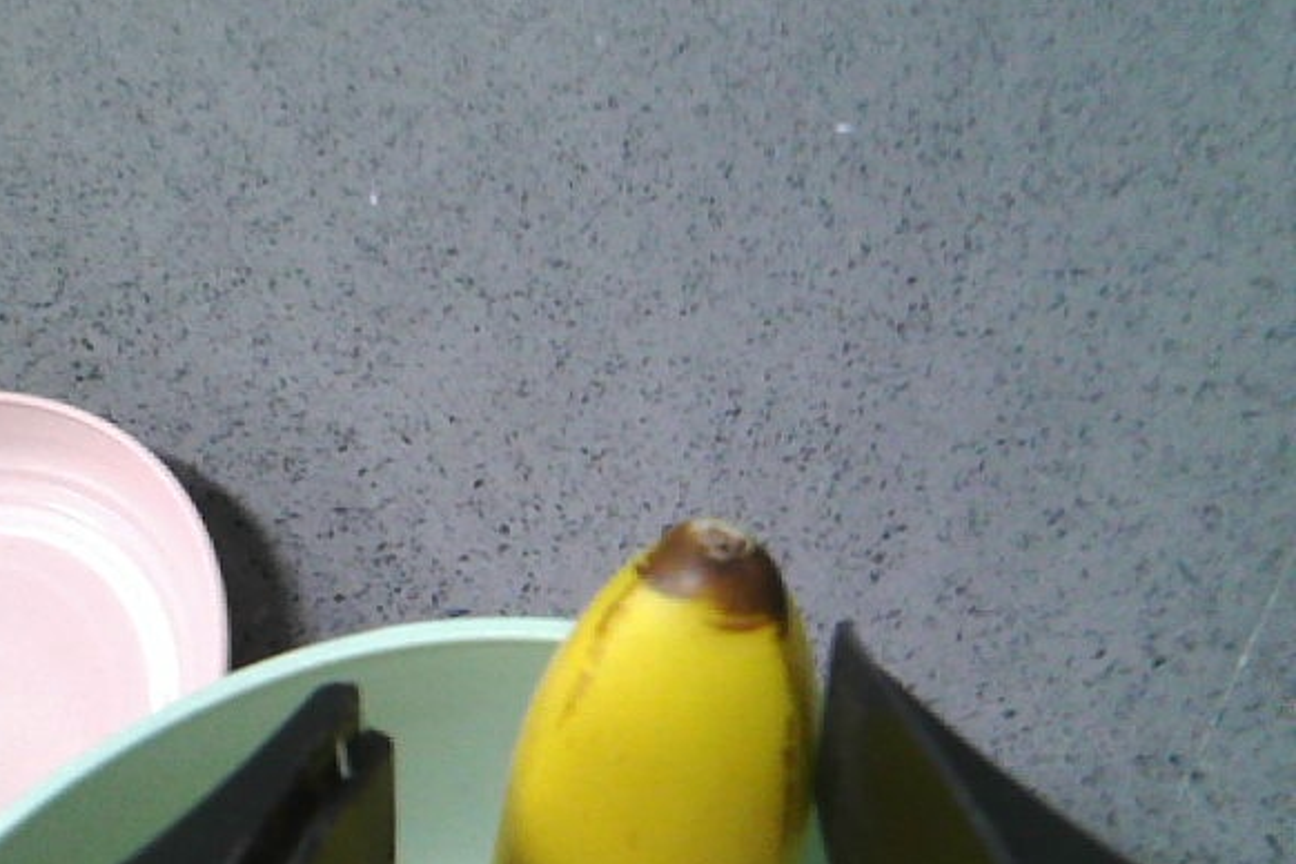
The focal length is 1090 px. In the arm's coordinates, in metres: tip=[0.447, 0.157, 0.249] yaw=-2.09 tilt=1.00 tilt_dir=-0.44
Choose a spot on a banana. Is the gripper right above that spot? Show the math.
Banana: at (664, 753)
Where the gripper would land: (605, 758)
Offset right in the picture ≈ 0.007 m
Offset up in the picture ≈ 0.000 m
Picture right, in the arm's axes = (cos(yaw), sin(yaw)) = (cos(-2.09), sin(-2.09)) = (-0.496, -0.868)
Picture up, in the arm's axes = (-sin(yaw), cos(yaw)) = (0.868, -0.496)
Move = offset right × picture right + offset up × picture up = 0.007 × (-0.496, -0.868) + 0.000 × (0.868, -0.496) = (-0.003, -0.006) m
New position = tip + move = (0.447, 0.157) + (-0.003, -0.006) = (0.444, 0.151) m
Length of the move = √((-0.003)² + (-0.006)²) = 0.007 m
Lined up (within 0.02 m)? 0.007 < 0.02, so yes
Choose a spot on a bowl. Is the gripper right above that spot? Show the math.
Bowl: at (446, 686)
Where the gripper would land: (605, 758)
Offset right in the picture ≈ -0.029 m
Offset up in the picture ≈ 0.028 m
Picture right, in the arm's axes = (cos(yaw), sin(yaw)) = (cos(-2.09), sin(-2.09)) = (-0.496, -0.868)
Picture up, in the arm's axes = (-sin(yaw), cos(yaw)) = (0.868, -0.496)
Move = offset right × picture right + offset up × picture up = -0.029 × (-0.496, -0.868) + 0.028 × (0.868, -0.496) = (0.039, 0.011) m
New position = tip + move = (0.447, 0.157) + (0.039, 0.011) = (0.486, 0.168) m
Length of the move = √(0.039² + 0.011²) = 0.041 m
Lined up (within 0.02 m)? 0.041 ≥ 0.02, so no
